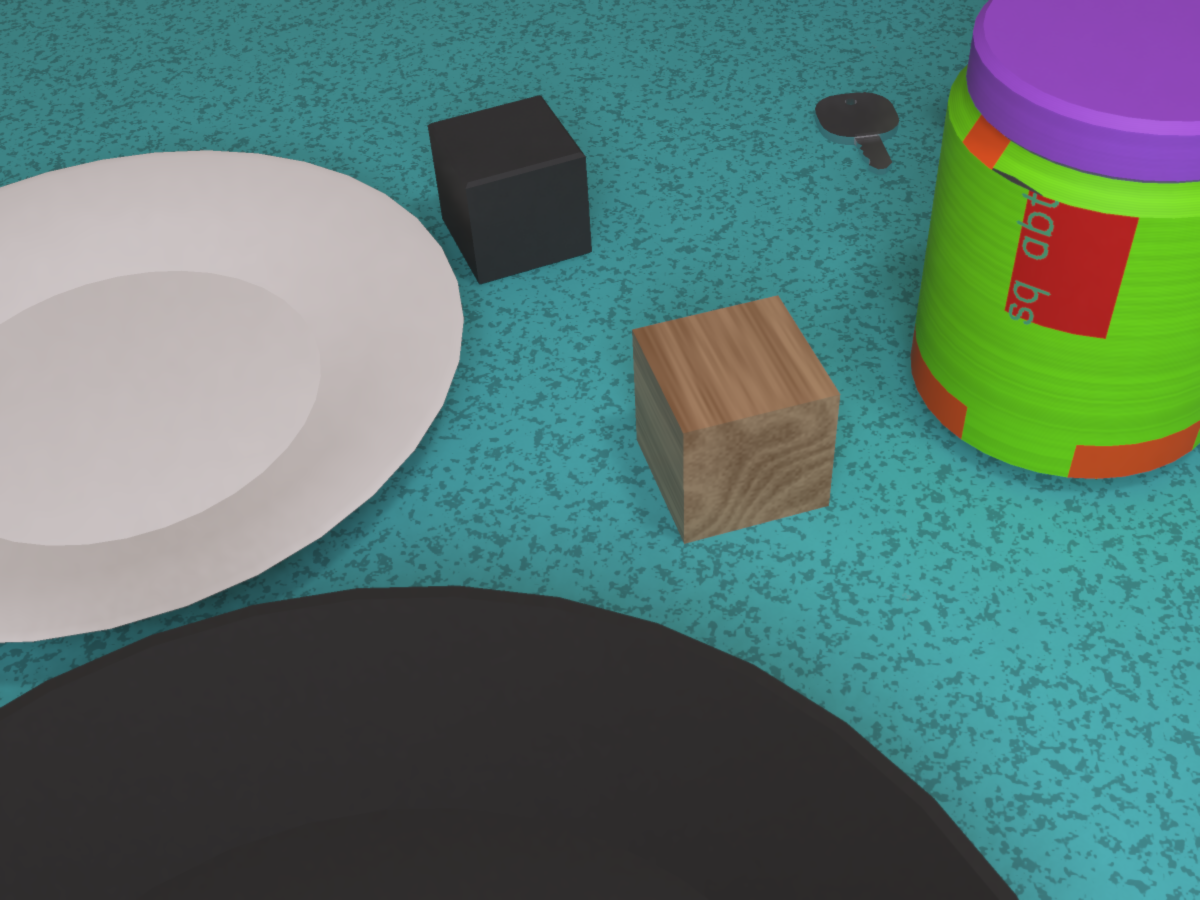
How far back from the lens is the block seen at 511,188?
0.403 m or so.
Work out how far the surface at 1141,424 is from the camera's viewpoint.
Maybe 0.334 m.
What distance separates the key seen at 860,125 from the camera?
The key seen at 860,125 sits about 0.468 m away.
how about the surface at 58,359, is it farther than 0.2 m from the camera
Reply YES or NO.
YES.
